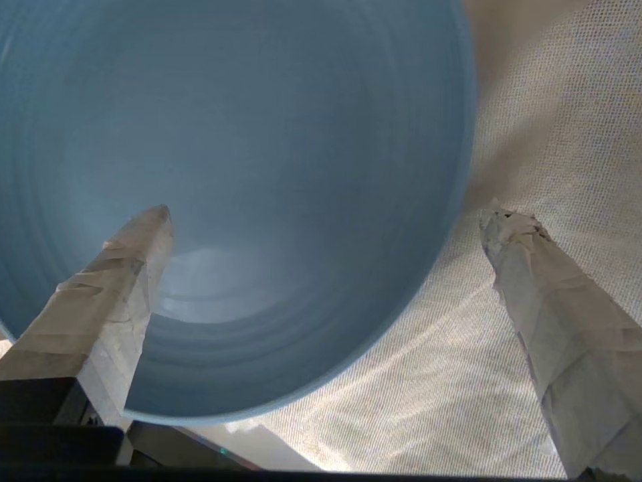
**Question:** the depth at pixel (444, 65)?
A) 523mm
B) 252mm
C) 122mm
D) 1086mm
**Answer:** C

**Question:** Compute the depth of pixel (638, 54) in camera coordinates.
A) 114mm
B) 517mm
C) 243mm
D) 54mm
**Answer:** A

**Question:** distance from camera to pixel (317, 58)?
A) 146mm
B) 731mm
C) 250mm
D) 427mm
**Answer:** A

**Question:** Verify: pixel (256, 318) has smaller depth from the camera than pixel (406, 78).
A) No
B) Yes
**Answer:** A

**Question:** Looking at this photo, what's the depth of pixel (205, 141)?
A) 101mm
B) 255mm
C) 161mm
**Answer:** C

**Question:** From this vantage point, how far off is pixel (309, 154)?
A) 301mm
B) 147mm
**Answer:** B

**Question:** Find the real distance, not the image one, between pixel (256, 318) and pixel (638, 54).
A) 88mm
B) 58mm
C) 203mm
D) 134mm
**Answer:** D

